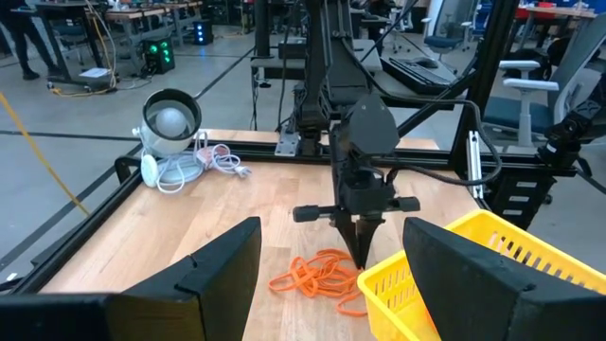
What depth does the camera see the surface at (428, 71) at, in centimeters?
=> I'd say 120.7 cm.
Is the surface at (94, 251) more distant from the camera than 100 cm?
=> no
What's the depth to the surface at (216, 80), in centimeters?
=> I'd say 437.3 cm.
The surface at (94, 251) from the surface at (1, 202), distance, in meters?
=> About 2.222 m, straight-line.
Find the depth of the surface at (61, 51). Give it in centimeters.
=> Depth: 380.7 cm.
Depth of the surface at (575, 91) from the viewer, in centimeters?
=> About 165.6 cm from the camera.
